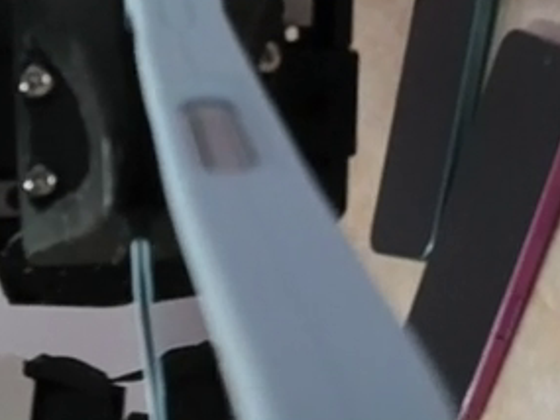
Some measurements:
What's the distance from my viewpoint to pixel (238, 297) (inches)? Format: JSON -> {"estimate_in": 2.5}
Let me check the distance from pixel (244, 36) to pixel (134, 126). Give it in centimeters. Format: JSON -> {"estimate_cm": 4.8}
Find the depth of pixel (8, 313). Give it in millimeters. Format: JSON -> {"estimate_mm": 785}
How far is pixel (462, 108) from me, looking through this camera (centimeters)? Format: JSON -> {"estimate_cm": 41.4}
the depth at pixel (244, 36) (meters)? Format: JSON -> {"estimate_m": 0.196}
